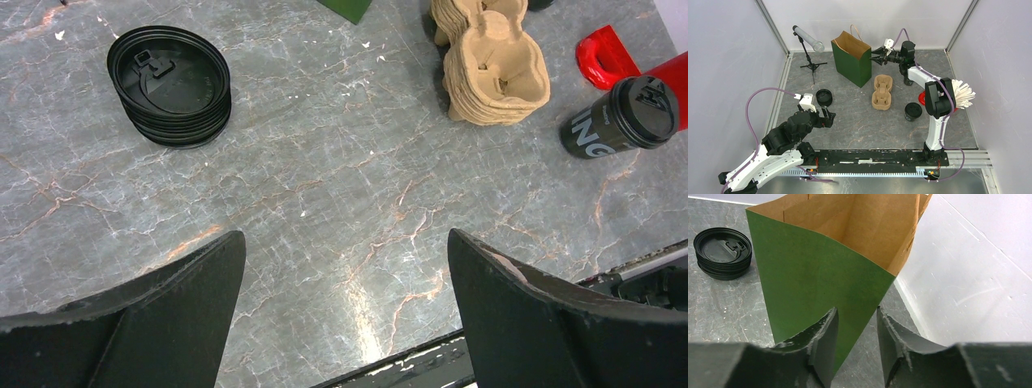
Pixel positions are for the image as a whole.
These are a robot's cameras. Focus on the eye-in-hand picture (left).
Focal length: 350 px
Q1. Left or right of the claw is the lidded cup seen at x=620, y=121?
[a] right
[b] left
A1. a

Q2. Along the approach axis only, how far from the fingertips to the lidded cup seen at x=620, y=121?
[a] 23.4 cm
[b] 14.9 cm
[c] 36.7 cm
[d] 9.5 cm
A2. a

